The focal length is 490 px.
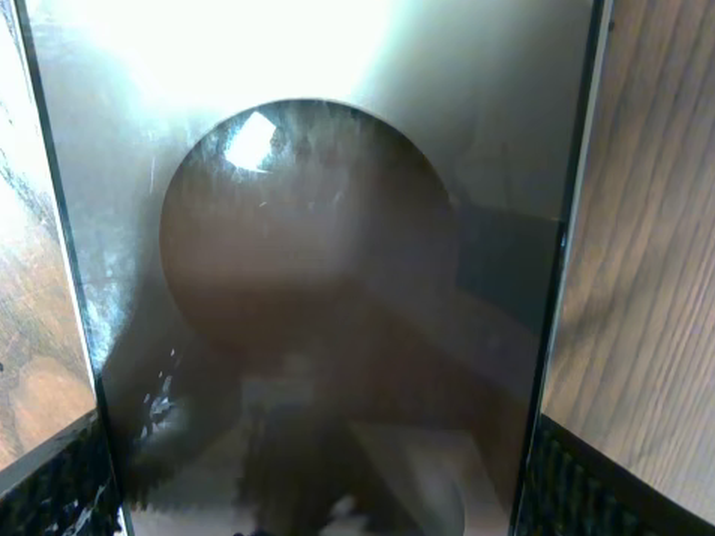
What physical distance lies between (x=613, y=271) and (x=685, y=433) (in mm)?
176

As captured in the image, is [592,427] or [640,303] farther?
[592,427]

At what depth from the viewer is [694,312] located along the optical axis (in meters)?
0.267

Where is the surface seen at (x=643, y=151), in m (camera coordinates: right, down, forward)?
(0.116, -0.047, 0.204)

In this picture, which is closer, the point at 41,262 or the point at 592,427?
the point at 41,262

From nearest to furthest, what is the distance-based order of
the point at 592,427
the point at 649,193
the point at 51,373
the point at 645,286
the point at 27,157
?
1. the point at 27,157
2. the point at 51,373
3. the point at 649,193
4. the point at 645,286
5. the point at 592,427

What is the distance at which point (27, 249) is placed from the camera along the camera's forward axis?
164mm

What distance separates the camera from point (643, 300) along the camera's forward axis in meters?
0.253

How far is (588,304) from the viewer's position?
245mm

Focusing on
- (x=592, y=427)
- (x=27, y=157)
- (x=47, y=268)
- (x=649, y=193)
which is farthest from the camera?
(x=592, y=427)

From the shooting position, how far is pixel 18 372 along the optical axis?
19.0 cm

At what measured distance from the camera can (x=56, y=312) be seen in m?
0.180

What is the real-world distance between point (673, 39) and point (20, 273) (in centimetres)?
25.0

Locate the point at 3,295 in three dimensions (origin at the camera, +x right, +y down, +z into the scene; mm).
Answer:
(-131, 10, 171)

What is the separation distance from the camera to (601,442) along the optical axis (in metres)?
0.316

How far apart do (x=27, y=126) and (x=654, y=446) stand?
0.392 metres

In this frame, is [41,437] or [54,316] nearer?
[54,316]

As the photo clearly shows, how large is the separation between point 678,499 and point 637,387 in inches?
6.67

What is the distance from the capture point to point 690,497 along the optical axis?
1.286 ft

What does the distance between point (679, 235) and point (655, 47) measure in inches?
3.70

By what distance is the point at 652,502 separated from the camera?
0.225ft

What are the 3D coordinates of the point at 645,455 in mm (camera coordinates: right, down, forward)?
(195, 128, 339)

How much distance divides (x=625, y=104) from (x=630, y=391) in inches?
7.10
